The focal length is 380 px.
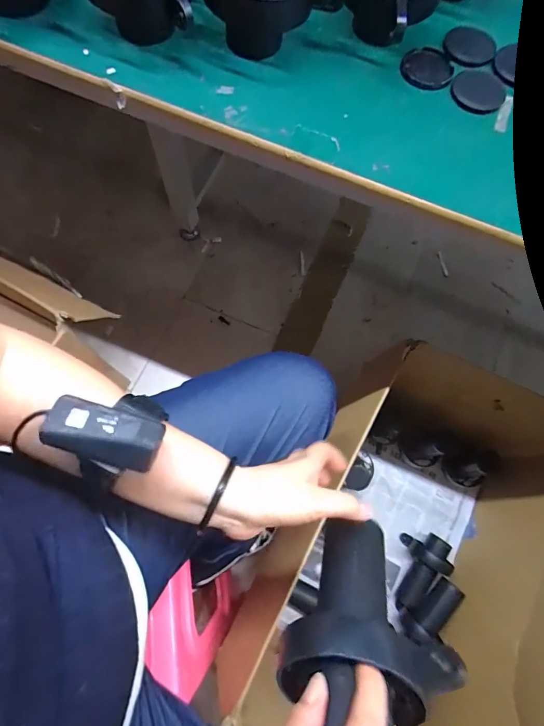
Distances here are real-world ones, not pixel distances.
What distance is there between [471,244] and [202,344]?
2.849 ft

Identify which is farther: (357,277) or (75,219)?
(357,277)

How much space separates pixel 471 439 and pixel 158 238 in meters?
1.011

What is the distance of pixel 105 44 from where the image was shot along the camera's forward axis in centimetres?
36.7

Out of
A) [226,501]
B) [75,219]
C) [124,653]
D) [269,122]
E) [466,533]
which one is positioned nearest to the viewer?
[226,501]

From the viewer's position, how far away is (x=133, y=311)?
114.0 centimetres

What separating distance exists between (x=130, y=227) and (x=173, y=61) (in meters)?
0.863

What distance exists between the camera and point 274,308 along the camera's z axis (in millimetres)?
1174

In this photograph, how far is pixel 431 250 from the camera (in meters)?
1.216

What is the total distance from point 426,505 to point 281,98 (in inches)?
37.20

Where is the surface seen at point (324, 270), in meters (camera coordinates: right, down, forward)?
(0.162, -0.288, 1.181)

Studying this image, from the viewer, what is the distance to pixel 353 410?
69.5cm

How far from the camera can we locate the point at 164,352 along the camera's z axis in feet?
3.503

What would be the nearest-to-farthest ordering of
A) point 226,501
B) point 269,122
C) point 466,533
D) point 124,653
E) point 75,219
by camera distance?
point 226,501 < point 124,653 < point 269,122 < point 466,533 < point 75,219

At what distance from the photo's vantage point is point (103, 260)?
45.02 inches

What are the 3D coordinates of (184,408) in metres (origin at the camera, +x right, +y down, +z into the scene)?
(-0.096, 0.050, 0.417)

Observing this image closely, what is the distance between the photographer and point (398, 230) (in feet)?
3.947

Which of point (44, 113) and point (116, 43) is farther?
point (44, 113)

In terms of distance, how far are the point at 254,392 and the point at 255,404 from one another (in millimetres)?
14

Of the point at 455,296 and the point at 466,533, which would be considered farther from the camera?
the point at 455,296

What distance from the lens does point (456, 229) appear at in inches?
45.82

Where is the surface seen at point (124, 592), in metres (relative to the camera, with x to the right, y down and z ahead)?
(-0.124, 0.194, 0.321)

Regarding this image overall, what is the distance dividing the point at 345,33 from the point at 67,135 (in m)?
1.066
